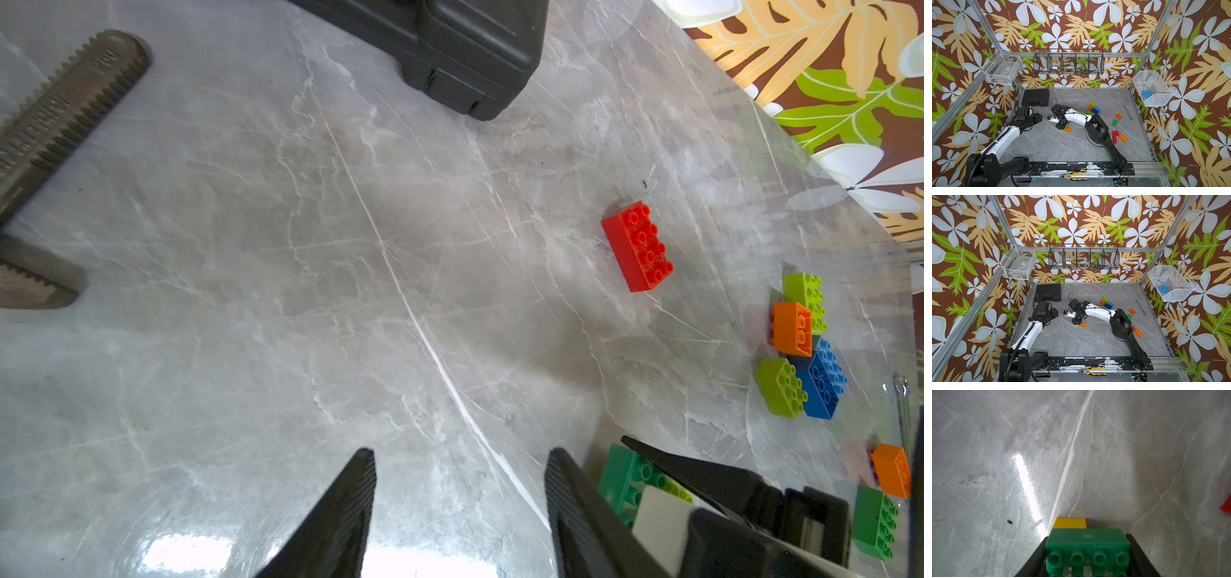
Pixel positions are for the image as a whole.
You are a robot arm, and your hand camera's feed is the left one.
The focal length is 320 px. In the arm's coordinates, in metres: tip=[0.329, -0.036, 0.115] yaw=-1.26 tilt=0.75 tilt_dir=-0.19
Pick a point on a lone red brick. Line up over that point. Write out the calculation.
Lone red brick: at (637, 246)
Where the gripper would land: (387, 408)
Gap right in the picture ≈ 0.194 m
Gap up in the picture ≈ 0.108 m
Picture right, in the arm's axes = (cos(yaw), sin(yaw)) = (cos(-1.26), sin(-1.26)) = (0.306, -0.952)
Picture up, in the arm's axes = (-sin(yaw), cos(yaw)) = (0.952, 0.306)
Move = gap right × picture right + gap up × picture up = 0.194 × (0.306, -0.952) + 0.108 × (0.952, 0.306) = (0.162, -0.152) m
New position = tip + move = (0.329, -0.036) + (0.162, -0.152) = (0.491, -0.188) m
Length of the move = √(0.162² + (-0.152)²) = 0.222 m
Lined up already (within 0.02 m)? 0.222 ≥ 0.02, so no
